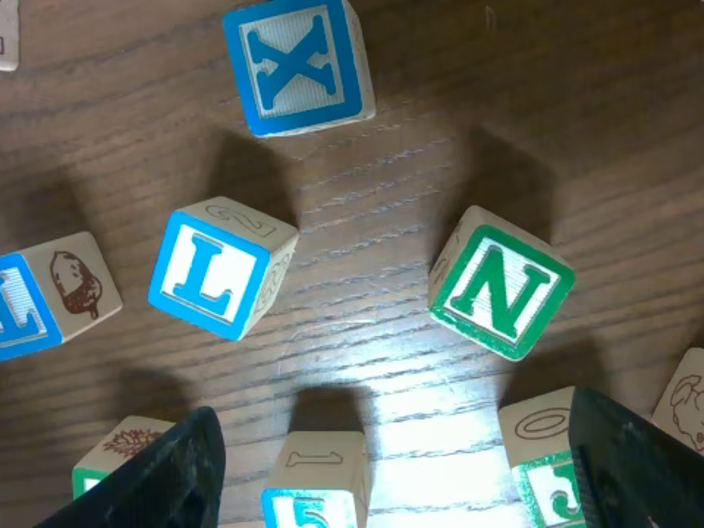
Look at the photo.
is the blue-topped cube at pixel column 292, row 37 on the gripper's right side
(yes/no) No.
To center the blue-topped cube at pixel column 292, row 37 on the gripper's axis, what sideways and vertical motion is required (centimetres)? Left: 2.1 cm / up: 7.3 cm.
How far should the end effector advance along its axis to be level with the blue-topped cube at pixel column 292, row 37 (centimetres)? 5.4 cm.
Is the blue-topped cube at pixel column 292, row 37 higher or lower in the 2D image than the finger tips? Higher.
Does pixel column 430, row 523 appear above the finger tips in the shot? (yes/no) No.
